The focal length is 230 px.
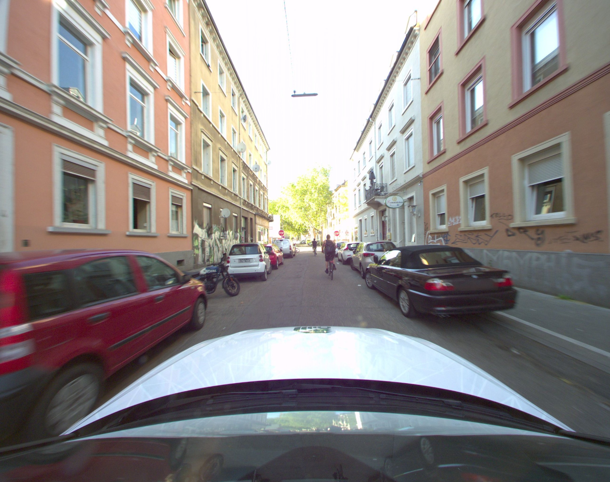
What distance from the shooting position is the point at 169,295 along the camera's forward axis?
126 inches

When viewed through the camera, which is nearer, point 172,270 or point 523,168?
point 172,270

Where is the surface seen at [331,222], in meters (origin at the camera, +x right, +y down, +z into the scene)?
(6.93, -5.26, 71.45)

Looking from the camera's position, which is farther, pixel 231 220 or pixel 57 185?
pixel 231 220

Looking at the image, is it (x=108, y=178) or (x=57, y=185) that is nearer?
(x=57, y=185)

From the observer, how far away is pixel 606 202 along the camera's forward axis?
4.41 m

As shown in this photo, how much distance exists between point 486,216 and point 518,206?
1143 mm

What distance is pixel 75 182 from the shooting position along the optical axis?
6.66 meters

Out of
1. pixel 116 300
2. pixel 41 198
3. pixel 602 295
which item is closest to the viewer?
pixel 116 300

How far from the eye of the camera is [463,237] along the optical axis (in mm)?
8555

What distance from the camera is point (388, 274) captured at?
547 cm

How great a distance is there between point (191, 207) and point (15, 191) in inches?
279

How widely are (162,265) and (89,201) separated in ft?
19.0

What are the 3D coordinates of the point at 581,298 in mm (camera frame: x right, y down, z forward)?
(5645, 1204, 4729)

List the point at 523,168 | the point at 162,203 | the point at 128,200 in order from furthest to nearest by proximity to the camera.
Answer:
the point at 162,203 > the point at 128,200 > the point at 523,168

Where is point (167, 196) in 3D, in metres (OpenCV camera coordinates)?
(-6.12, -1.84, 9.85)

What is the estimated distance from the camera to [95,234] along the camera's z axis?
6521 mm

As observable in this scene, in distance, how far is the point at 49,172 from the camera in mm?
5378

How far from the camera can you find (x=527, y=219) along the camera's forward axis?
6258 millimetres

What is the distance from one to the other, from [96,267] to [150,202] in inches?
310

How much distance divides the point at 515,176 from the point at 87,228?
12.1 metres

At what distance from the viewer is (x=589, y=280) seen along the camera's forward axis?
181 inches

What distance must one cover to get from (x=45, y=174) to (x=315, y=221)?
6705 centimetres
